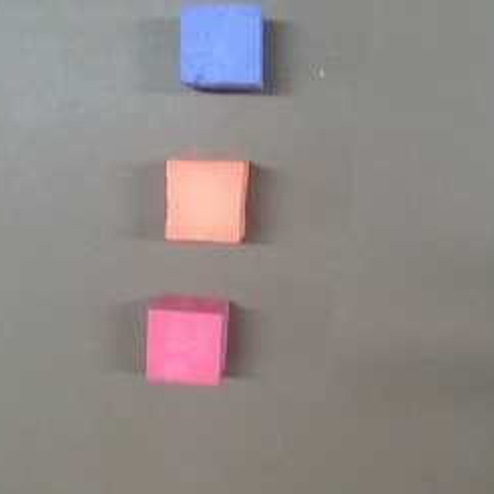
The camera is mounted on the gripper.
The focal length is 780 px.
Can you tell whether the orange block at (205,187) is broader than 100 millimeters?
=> No.
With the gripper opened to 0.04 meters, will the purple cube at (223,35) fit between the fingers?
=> No.
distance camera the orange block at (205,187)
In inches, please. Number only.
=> 23.7
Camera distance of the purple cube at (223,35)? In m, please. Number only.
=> 0.587
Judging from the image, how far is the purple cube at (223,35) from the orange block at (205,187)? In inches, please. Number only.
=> 4.6
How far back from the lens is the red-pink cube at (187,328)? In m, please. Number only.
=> 0.623
